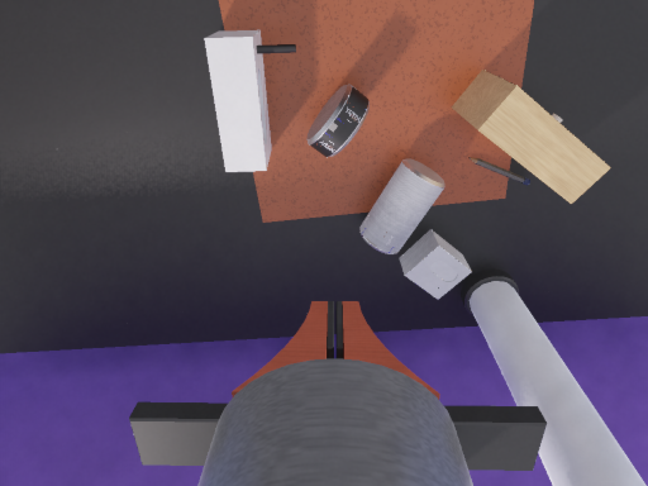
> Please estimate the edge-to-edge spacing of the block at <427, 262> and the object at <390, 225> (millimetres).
36
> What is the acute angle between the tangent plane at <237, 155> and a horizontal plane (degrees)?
0
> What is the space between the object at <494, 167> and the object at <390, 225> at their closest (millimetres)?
48
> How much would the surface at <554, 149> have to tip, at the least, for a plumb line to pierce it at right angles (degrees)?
0
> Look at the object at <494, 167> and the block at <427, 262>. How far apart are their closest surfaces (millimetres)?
117
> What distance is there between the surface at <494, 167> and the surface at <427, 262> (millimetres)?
162
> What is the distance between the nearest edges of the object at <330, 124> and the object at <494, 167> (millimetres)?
169
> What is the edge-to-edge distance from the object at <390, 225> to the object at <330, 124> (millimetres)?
87
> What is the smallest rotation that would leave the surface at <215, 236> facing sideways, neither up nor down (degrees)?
90
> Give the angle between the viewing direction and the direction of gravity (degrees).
32
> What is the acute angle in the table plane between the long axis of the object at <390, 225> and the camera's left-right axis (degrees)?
63
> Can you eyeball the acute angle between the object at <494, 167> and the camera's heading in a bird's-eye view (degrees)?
65
